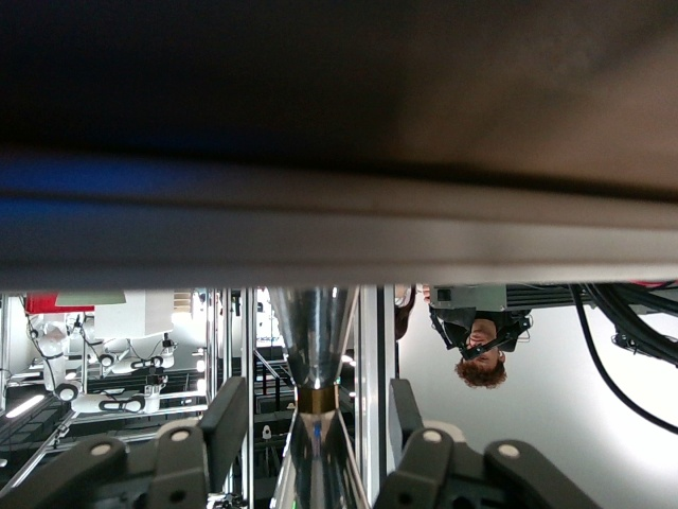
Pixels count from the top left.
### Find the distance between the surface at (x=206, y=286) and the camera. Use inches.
1.8 inches

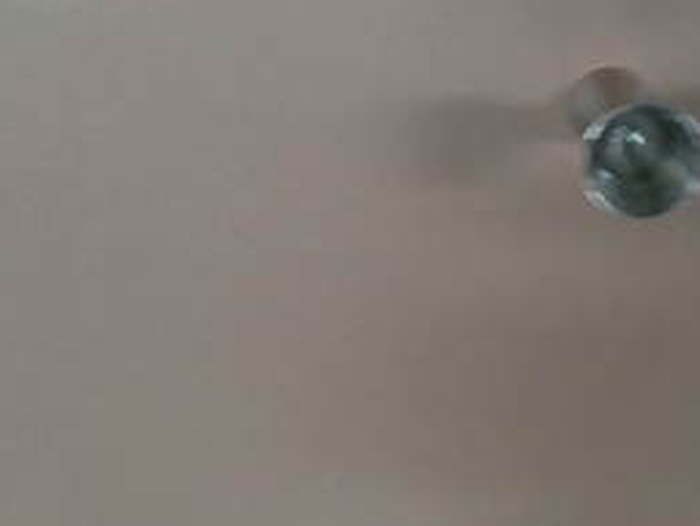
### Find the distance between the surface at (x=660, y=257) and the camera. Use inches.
21.1 inches

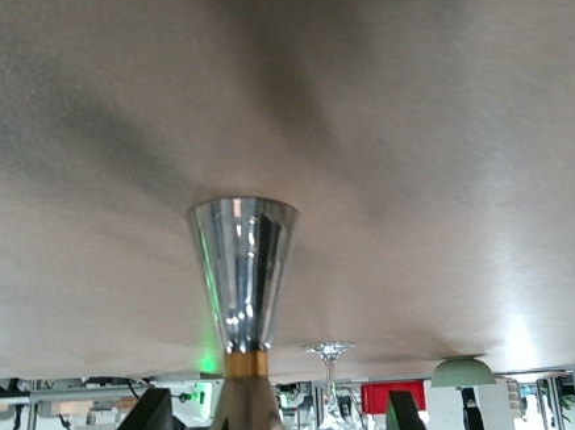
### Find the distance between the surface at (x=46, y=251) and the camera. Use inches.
8.4 inches

